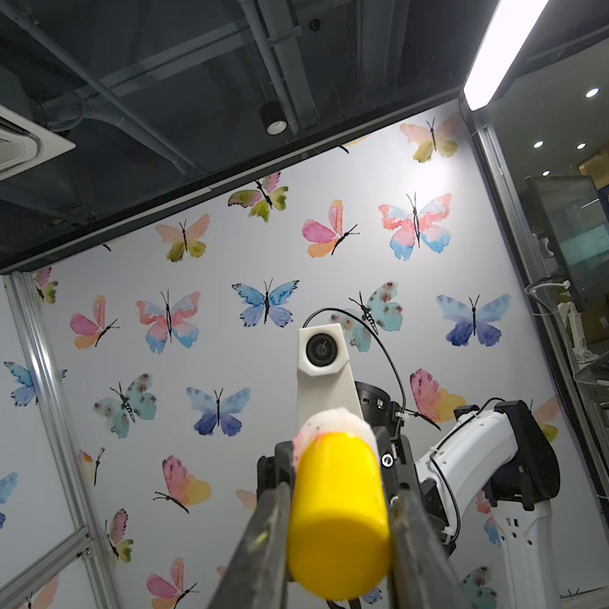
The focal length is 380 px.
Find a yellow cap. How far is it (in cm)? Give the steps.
Position in the image: (339, 524)
Edge pixels: (290, 516), (387, 516)
Span in pixels = 387 − 290 = 97 px
True span ≈ 2.1 cm
Distance = focal length × true span / span in pixels = 380 × 2.1 / 97 = 8.2 cm
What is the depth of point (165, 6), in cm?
227.9
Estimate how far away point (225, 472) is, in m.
0.80
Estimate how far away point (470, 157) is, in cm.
77.1
